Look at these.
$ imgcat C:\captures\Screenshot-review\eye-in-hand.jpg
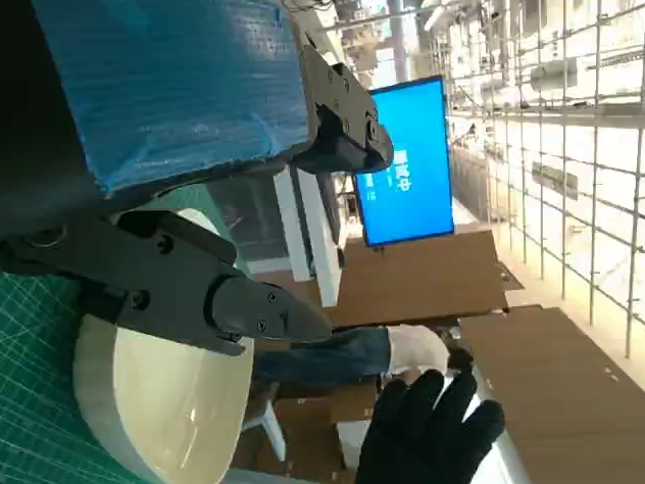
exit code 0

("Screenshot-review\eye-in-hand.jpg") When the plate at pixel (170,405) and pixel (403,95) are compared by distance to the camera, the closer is the plate at pixel (170,405).
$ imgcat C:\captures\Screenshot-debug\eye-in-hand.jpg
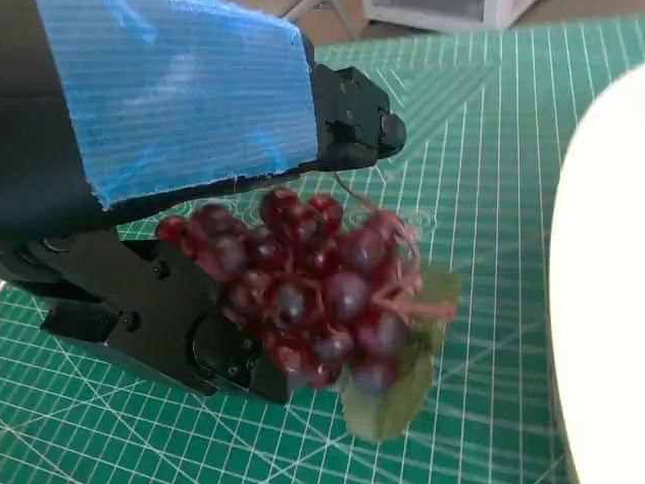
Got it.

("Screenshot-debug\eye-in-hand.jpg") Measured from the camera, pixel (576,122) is 0.2 m away.
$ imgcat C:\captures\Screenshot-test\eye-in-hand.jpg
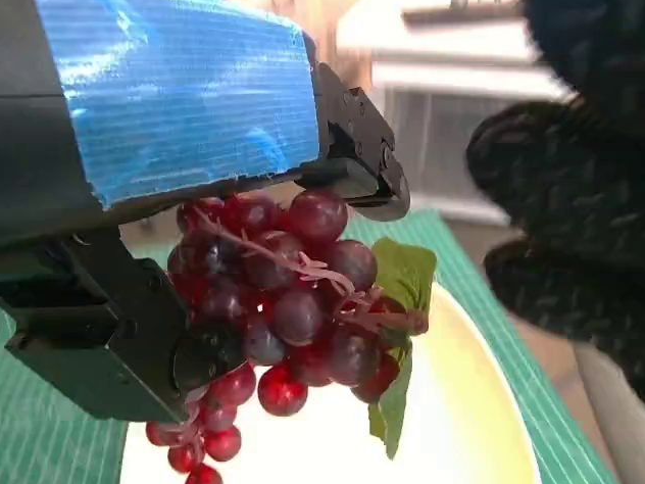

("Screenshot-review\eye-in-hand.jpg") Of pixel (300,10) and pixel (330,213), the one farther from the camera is pixel (300,10).
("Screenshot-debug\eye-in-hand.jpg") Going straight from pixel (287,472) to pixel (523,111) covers 0.2 m.
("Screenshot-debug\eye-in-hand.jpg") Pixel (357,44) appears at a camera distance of 0.3 m.
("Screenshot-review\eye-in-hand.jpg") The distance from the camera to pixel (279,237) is 1.6 m.
